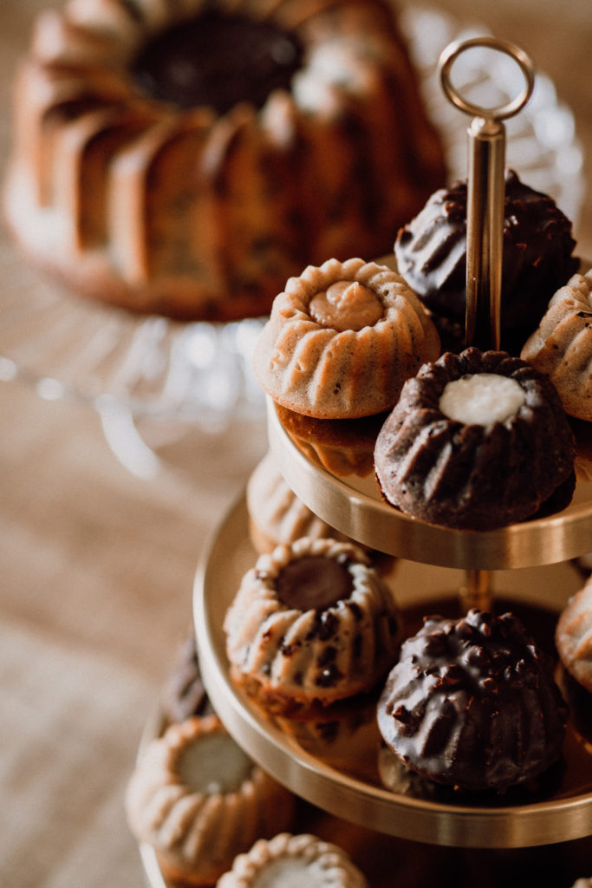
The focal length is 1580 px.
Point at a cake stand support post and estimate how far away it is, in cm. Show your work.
Pixel: (484, 231)
Edges: (475, 604), (488, 41)
Apparent span = sqrt((488 - 475)**2 + (604 - 41)**2) = 563 px
True span ~ 17.0 cm
Distance = focal length * true span / apparent span = 1580 * 17.0 / 563 = 47.7 cm
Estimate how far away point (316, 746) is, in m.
0.566
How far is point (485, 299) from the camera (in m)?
0.497
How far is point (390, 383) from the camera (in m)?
0.508
